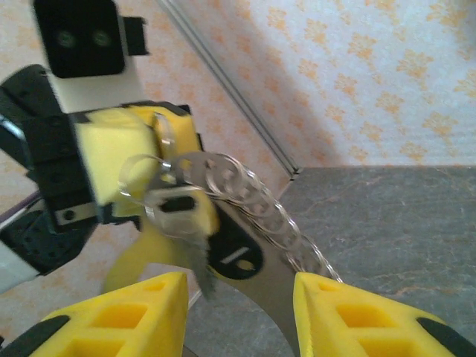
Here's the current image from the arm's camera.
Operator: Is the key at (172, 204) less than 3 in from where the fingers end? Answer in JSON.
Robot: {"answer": true}
